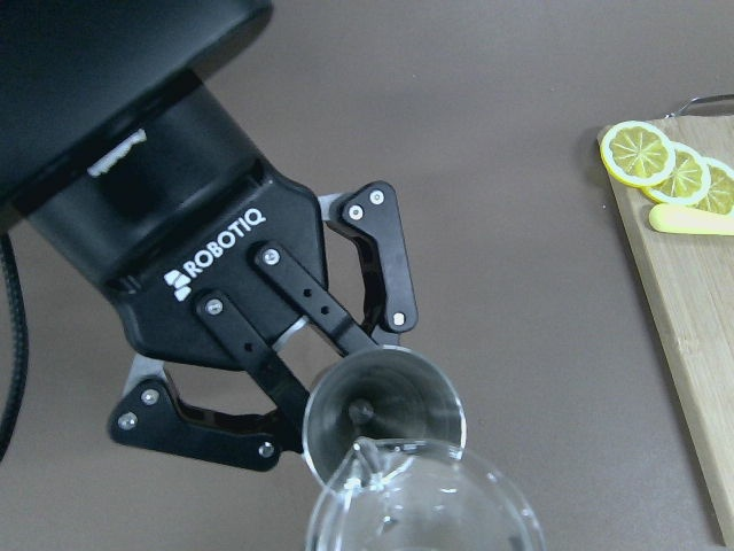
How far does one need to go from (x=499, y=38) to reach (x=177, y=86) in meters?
0.41

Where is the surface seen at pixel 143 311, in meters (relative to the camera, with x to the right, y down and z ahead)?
(-0.068, 0.011, 0.160)

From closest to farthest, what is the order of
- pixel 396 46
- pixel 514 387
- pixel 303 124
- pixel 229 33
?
pixel 229 33 < pixel 514 387 < pixel 303 124 < pixel 396 46

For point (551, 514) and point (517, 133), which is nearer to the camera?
point (551, 514)

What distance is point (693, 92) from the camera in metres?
0.47

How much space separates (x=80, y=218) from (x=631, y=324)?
393mm

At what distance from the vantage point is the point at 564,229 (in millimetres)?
428

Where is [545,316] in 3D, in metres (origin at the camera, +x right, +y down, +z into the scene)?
(0.136, 0.033, 0.407)

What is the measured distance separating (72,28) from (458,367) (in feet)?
1.08

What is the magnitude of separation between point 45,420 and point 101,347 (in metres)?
0.06

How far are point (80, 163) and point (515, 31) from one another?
44.5 centimetres

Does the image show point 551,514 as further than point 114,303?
Yes

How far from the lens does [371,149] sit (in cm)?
43.2

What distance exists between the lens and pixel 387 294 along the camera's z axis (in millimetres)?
187

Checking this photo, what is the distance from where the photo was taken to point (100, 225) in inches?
5.61

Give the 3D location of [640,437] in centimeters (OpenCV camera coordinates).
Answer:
(20.0, 12.0, 38.8)

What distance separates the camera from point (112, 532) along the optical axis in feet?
1.12

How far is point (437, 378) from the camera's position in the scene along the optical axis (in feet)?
0.52

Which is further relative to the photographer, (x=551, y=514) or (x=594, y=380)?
(x=594, y=380)

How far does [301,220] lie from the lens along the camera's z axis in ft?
0.57

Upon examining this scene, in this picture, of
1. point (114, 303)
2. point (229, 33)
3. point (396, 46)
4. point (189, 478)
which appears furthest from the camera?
point (396, 46)

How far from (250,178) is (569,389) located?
0.32 metres

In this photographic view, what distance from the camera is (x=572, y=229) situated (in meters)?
0.43
